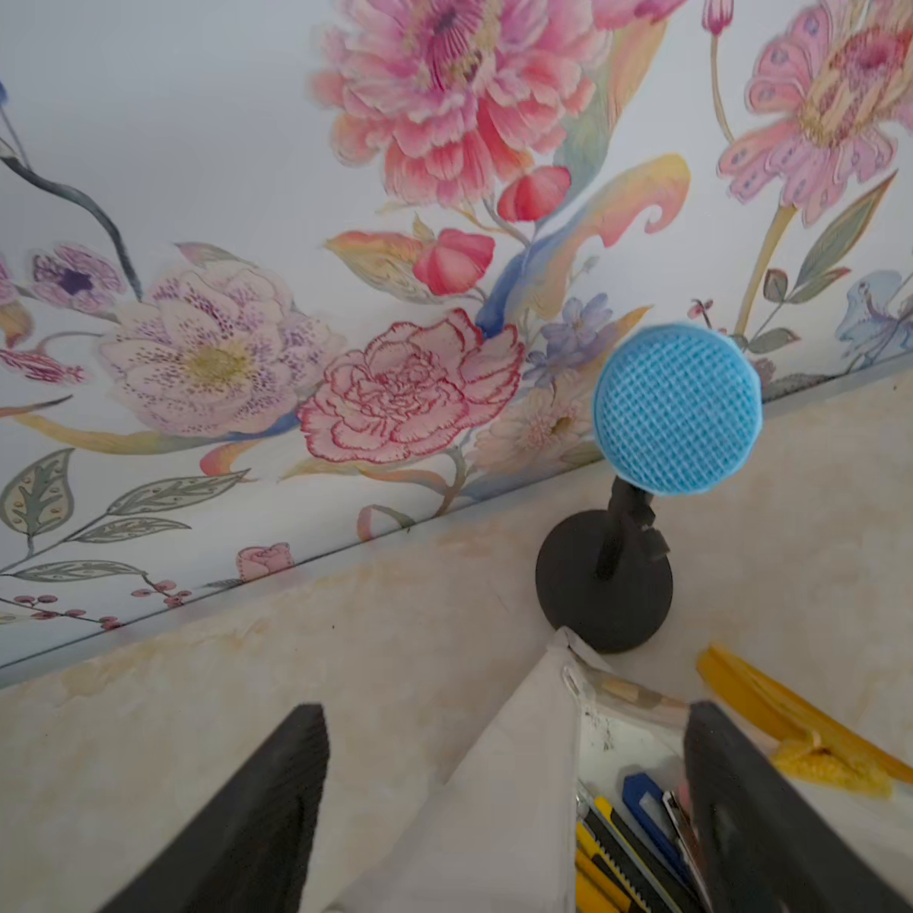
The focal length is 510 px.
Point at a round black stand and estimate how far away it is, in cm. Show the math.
Location: (614, 613)
Endpoints: (543, 543), (667, 612)
Size in pixels = √((667 - 543)² + (612 - 543)²) = 142 px
Actual size ≈ 11.0 cm
Distance = focal length × actual size / size in pixels = 510 × 11.0 / 142 = 39.5 cm
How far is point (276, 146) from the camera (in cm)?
20.4
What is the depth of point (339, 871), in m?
0.34
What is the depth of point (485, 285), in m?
0.29
